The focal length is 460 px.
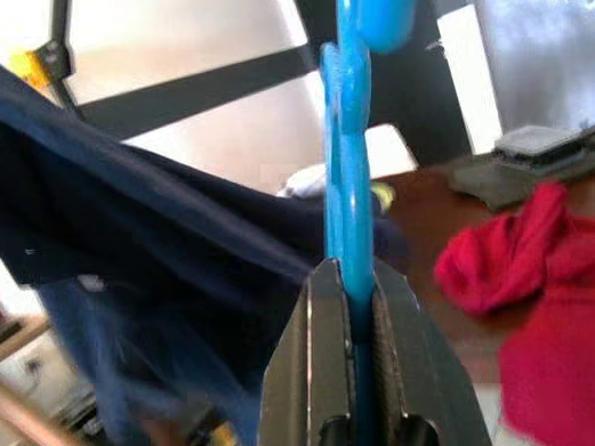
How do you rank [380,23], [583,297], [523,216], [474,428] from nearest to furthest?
[474,428] → [380,23] → [583,297] → [523,216]

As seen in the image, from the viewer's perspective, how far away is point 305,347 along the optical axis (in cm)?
7.6

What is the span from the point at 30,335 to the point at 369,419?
3.712ft

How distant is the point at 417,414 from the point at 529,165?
2.507ft

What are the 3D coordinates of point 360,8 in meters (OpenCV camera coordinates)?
(0.012, -0.041, 0.087)

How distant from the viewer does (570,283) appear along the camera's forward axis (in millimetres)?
393

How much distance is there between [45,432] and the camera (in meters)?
0.977

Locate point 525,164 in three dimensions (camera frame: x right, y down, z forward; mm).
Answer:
(379, -96, 740)

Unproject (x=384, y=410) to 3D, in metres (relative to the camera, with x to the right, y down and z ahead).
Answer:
(0.014, 0.029, 0.072)

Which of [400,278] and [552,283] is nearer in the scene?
[400,278]

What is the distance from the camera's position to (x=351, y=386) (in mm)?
69

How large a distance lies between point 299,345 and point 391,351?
0.049 ft

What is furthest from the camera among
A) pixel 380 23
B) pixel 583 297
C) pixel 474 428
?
pixel 583 297

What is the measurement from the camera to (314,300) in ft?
0.279

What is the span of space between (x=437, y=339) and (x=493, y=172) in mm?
772

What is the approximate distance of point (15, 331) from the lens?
3.370ft

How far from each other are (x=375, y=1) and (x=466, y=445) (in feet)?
0.249

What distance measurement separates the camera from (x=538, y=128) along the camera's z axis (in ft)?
2.555

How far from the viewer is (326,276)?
92 millimetres

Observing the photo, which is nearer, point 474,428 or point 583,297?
point 474,428

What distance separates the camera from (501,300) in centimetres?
41.7

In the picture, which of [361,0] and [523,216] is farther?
[523,216]
